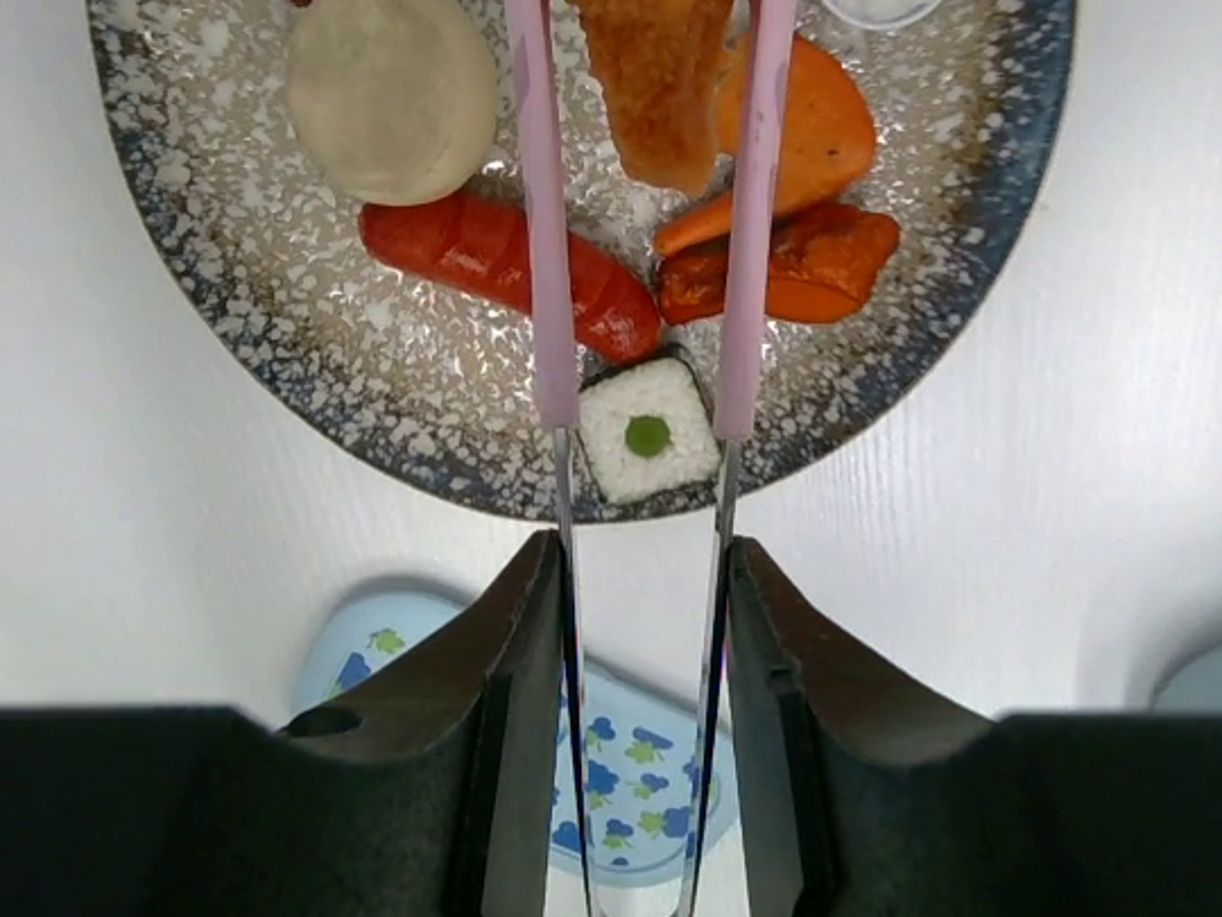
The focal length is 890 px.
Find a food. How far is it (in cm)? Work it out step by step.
Pixel: (392, 91)
Edge pixels: (286, 88), (496, 88)
Size in pixels = 496 - 286 = 210 px
Real size ≈ 5.6 cm
Depth = focal length · real size / size in pixels = 890 · 5.6 / 210 = 23.7 cm
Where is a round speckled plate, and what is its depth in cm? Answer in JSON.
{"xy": [412, 372], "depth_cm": 29.2}
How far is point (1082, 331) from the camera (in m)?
0.295
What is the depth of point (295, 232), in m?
0.274
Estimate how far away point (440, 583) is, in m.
0.334
